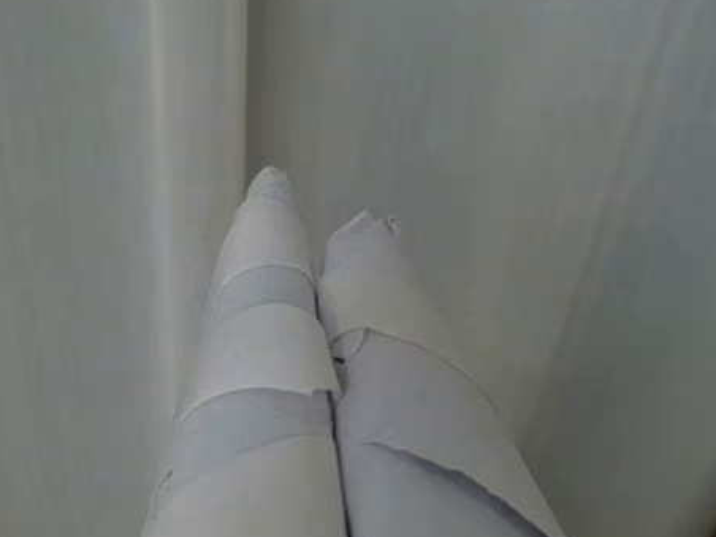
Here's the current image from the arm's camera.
distance camera point (398, 154)
[a] 30.6 centimeters
[b] 60.2 centimeters
[b]

How far away from the viewer does point (268, 133) sit?
[a] 26.7 centimeters
[b] 12.6 centimeters
[c] 56.5 centimeters
[d] 119.7 centimeters
[c]

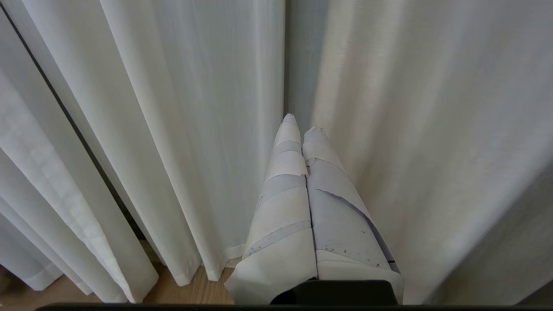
distance camera point (351, 146)
[a] 60.9 centimeters
[b] 34.3 centimeters
[a]

How far away from the viewer does point (491, 47) sit?
[a] 30.2 centimeters
[b] 42.8 centimeters
[c] 21.3 centimeters
[d] 15.1 centimeters
[b]

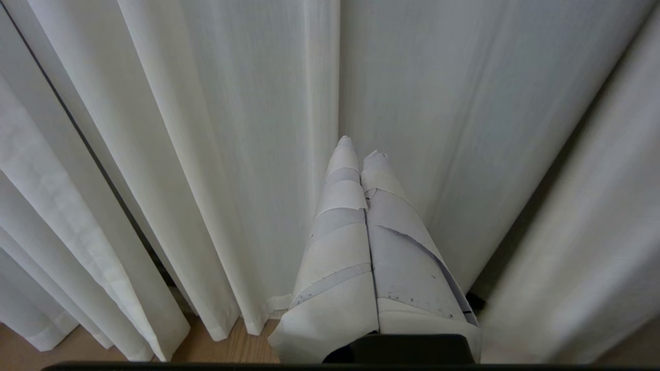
distance camera point (489, 146)
[a] 56.5 centimeters
[b] 26.1 centimeters
[a]

How far away from the viewer does point (365, 47) sit?
[a] 24.0 centimeters
[b] 12.0 centimeters
[c] 95.8 centimeters
[d] 48.0 centimeters
[d]

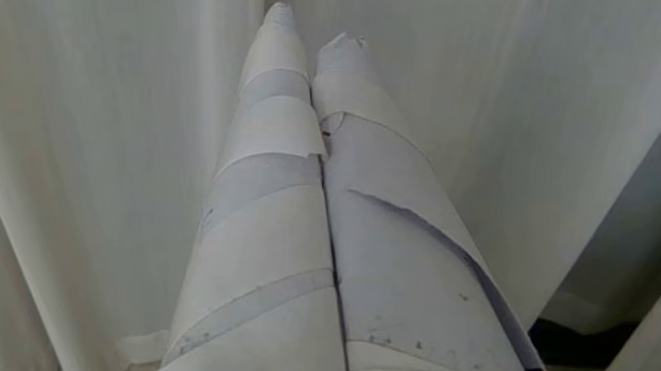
distance camera point (12, 5)
[a] 33.6 centimeters
[b] 55.2 centimeters
[b]

How far away from the viewer does point (181, 90) sit?
[a] 121.5 centimeters
[b] 64.2 centimeters
[b]

